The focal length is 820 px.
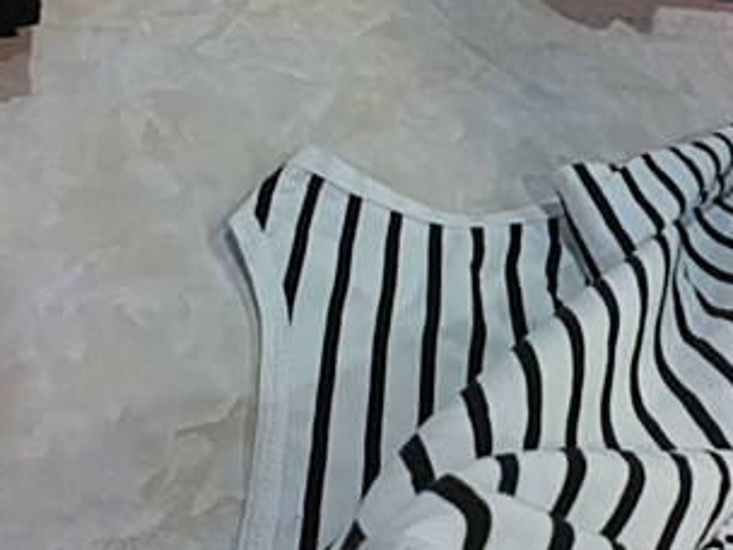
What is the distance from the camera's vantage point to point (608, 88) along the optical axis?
0.44 meters

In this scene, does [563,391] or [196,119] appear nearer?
[563,391]

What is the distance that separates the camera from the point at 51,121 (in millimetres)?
315

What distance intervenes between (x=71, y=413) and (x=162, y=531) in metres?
0.05

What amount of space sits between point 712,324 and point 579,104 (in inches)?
6.29

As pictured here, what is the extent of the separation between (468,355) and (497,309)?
2.7 cm

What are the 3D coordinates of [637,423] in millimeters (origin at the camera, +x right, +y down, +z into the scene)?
(98, 55, 286)

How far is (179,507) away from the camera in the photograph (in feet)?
0.80

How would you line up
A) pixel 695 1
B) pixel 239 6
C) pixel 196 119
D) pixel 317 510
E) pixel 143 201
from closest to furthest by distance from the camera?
pixel 317 510 → pixel 143 201 → pixel 196 119 → pixel 239 6 → pixel 695 1

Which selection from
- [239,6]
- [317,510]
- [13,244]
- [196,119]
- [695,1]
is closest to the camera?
[317,510]

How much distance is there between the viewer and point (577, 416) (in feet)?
0.89

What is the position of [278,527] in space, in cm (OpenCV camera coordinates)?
(-2.8, 7.9, 24.8)

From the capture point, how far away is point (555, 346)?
273 millimetres

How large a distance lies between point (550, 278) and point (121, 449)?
0.610ft

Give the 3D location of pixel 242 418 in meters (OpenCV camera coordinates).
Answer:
(-0.041, 0.047, 0.267)

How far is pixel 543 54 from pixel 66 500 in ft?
1.12

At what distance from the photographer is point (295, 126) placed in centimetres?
35.2

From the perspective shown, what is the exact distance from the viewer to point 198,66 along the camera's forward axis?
35.7cm

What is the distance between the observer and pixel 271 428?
26.7 cm

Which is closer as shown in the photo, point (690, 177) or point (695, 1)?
point (690, 177)

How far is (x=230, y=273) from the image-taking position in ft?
0.98

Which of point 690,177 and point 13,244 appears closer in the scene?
point 13,244

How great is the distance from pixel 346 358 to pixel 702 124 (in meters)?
0.28
